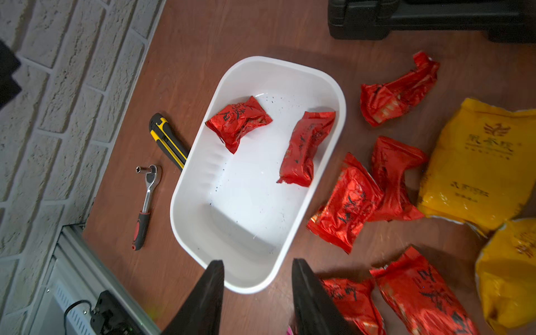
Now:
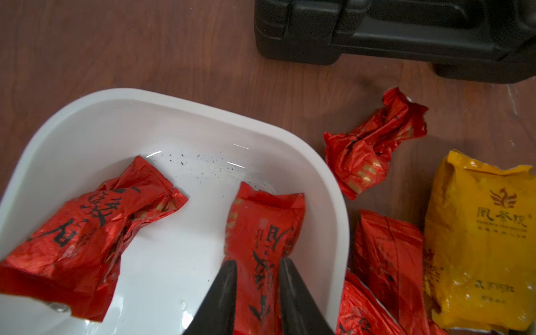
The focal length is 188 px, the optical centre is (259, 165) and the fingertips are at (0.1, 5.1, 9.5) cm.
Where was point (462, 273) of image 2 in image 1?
[443, 177]
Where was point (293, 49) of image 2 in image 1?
[351, 31]
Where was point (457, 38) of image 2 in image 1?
[480, 10]
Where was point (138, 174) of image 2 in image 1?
[251, 103]
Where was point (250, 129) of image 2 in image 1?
[310, 73]
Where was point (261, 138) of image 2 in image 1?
[315, 80]
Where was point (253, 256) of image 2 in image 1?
[300, 137]
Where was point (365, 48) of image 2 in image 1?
[401, 25]
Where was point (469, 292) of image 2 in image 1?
[444, 189]
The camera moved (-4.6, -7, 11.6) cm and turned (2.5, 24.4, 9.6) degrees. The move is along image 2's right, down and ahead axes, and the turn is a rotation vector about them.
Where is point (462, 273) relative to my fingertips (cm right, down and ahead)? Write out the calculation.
In image 1: (443, 177)
Lens distortion: small
With the camera's turn undone = (443, 177) rotated by (-2.5, -24.4, -9.6) degrees = (328, 164)
Disparity in x = 328 − 462 = -134 px
Pixels from centre = 328 − 259 = 69 px
Depth = (focal length × move right − pixels from centre × move ahead) / disparity = (188 × (-4.6) − 69 × 11.6) / (-134) = (-864.8 − 800.4) / (-134) = -1665.2 / (-134) = 12.4 cm
Right of the camera ≈ 13.4 cm
Down from the camera ≈ 6.7 cm
Offset = (right, down, depth) − fingertips = (13.4, 6.7, 12.4) − (0.1, 5.1, 9.5) = (13.3, 1.6, 2.9) cm
Would the fingertips close on that exact spot? no
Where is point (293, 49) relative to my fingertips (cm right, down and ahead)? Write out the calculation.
In image 1: (351, 31)
Lens distortion: small
With the camera's turn undone = (351, 31) rotated by (-2.5, -24.4, -9.6) degrees = (244, 47)
Disparity in x = 244 − 293 = -49 px
Pixels from centre = 244 − 259 = -15 px
Depth = (focal length × move right − pixels from centre × move ahead) / disparity = (188 × (-4.6) − (-15) × 11.6) / (-49) = (-864.8 − (-174)) / (-49) = -690.8 / (-49) = 14.1 cm
Right of the camera ≈ 2.5 cm
Down from the camera ≈ -8.1 cm
Offset = (right, down, depth) − fingertips = (2.5, -8.1, 14.1) − (0.1, 5.1, 9.5) = (2.4, -13.2, 4.6) cm
Would the fingertips close on that exact spot? no
